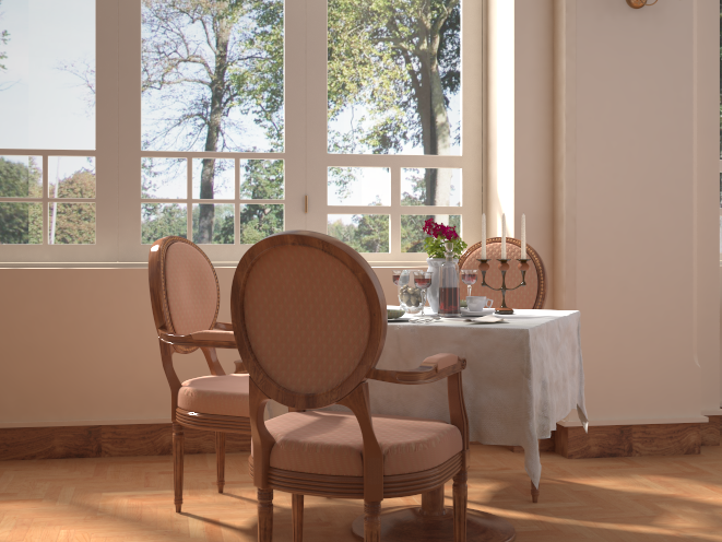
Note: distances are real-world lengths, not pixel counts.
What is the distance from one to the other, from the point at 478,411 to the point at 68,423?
2.12 metres

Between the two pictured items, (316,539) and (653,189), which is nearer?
(316,539)

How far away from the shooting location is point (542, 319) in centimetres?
288

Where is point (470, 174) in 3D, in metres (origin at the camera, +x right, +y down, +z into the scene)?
(0.51, -0.45, 4.53)

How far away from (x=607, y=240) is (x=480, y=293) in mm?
650

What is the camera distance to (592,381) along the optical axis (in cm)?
414

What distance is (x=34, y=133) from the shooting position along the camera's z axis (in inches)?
163

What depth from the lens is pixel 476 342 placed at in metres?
2.60

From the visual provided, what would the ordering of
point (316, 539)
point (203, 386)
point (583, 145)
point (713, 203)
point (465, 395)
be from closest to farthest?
point (465, 395), point (316, 539), point (203, 386), point (583, 145), point (713, 203)

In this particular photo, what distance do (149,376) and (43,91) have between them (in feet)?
4.33

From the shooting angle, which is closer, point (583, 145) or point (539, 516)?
point (539, 516)

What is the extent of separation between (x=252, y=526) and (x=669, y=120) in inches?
96.8

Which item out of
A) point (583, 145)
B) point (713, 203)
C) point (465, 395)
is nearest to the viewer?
point (465, 395)

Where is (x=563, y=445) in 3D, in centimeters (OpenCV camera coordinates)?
(86, 74, 418)

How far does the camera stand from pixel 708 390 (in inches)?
174

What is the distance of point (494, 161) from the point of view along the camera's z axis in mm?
4451

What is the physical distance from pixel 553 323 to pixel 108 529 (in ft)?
4.99

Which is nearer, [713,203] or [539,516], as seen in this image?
[539,516]

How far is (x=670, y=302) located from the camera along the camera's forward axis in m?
4.20

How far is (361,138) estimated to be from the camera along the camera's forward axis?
4431 mm

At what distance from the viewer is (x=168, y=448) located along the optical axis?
13.6 feet

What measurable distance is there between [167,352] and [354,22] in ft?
6.34

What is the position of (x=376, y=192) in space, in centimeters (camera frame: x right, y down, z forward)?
(7, -36, 445)
